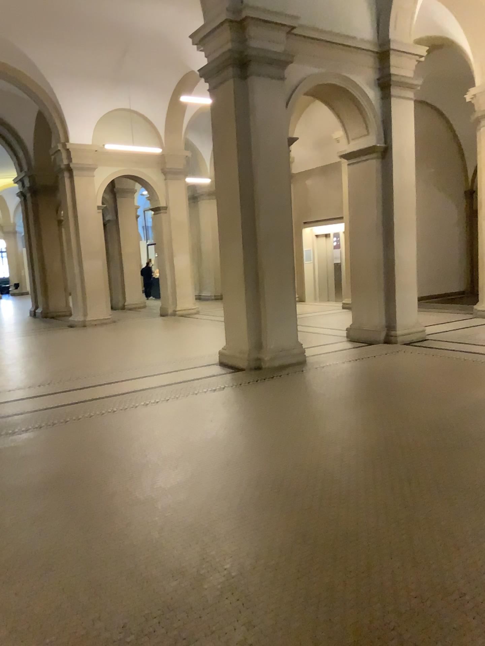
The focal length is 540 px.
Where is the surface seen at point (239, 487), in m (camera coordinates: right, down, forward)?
(-0.01, 1.15, 3.59)

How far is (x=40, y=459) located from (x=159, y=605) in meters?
2.31

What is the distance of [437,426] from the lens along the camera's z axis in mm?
4430

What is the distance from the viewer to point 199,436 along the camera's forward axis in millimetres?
4637

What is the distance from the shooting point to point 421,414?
4.74 meters

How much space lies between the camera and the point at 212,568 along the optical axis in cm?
269

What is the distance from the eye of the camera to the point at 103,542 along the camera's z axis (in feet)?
9.80

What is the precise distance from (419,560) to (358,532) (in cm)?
38

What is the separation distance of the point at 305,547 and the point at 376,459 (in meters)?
1.27

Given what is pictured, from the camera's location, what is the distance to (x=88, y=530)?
3.15m

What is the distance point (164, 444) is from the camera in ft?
14.8

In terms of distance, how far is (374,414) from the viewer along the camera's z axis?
485cm

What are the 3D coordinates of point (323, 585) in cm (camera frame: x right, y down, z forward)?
(38, 126, 250)

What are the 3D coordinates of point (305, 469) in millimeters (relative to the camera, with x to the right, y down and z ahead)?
(457, 1093, 3814)

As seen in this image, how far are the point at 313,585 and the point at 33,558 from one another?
4.92 ft

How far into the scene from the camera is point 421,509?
3154 mm
